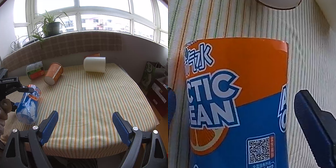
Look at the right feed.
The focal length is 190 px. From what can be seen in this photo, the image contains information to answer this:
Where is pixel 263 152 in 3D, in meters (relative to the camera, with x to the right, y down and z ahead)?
(0.006, 0.036, 0.097)

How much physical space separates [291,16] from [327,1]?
0.103 meters

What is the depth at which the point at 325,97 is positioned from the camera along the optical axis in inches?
13.28

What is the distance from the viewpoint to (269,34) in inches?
8.01

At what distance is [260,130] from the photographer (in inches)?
3.75

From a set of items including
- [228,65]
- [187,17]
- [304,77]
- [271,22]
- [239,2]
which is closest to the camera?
[228,65]

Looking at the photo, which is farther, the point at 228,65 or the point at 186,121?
the point at 186,121

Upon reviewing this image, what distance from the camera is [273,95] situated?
0.097 meters

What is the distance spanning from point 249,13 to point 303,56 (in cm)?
11.9

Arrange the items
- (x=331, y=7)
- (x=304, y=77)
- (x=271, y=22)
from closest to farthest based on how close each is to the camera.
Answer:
1. (x=271, y=22)
2. (x=304, y=77)
3. (x=331, y=7)

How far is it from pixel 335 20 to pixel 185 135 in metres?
0.318

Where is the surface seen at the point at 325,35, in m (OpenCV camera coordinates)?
(0.142, -0.087, 0.347)

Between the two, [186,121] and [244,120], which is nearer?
[244,120]

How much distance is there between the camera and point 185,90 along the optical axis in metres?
0.130

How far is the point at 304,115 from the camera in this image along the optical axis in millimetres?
108

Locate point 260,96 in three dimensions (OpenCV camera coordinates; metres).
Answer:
(0.004, 0.006, 0.093)

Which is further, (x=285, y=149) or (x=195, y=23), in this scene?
(x=195, y=23)

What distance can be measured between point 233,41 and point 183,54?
0.055 metres

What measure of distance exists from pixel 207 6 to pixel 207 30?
0.75 inches

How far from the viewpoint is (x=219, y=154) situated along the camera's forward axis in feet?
0.306

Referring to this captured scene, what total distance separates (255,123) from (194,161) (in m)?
0.045

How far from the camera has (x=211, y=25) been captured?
0.144 metres

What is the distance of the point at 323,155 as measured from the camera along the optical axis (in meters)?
0.081
